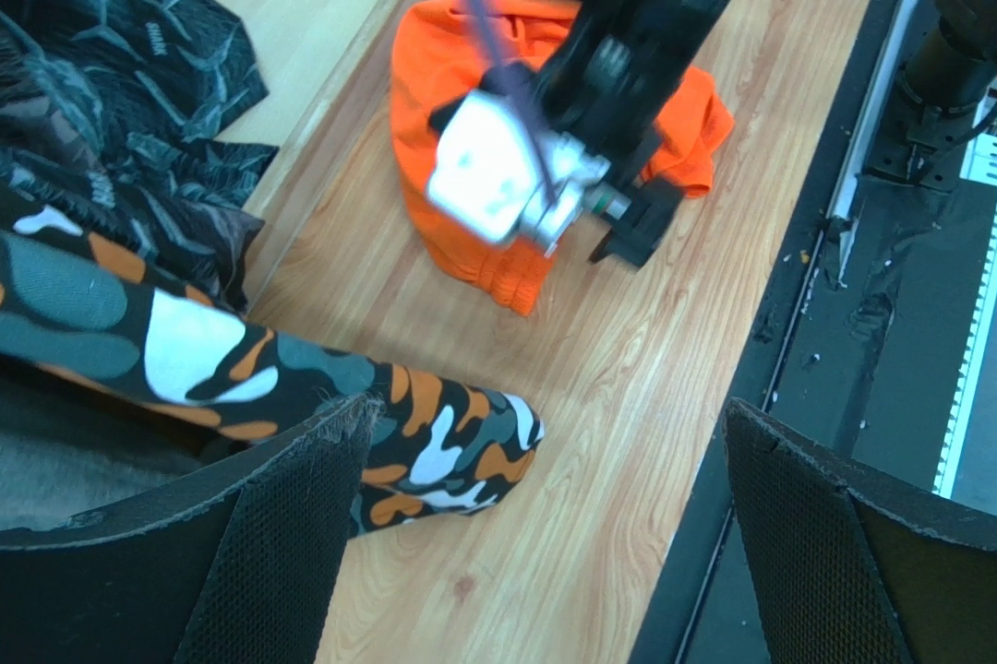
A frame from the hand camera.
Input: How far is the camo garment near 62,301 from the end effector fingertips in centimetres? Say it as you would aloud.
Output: Thirteen centimetres
